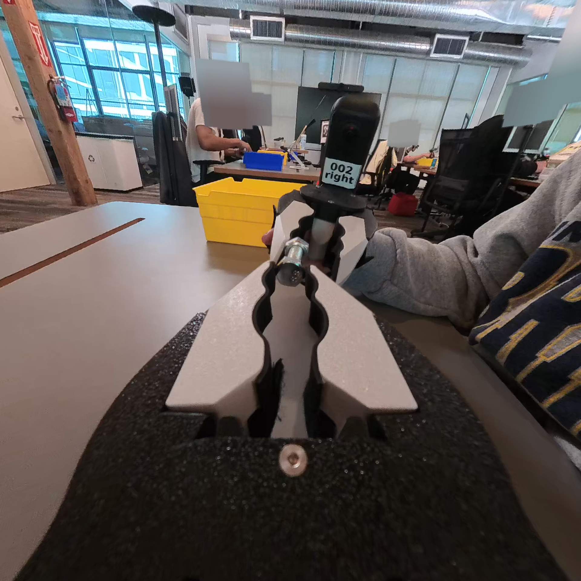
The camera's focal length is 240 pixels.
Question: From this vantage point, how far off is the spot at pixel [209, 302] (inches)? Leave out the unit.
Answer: 12.6

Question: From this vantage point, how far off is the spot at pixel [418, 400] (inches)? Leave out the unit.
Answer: 2.6

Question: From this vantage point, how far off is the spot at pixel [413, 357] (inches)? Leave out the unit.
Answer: 3.0

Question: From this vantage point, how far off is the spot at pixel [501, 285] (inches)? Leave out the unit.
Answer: 11.8

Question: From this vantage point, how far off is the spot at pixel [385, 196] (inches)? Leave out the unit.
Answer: 166.2

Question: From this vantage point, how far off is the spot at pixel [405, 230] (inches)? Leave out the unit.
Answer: 125.7

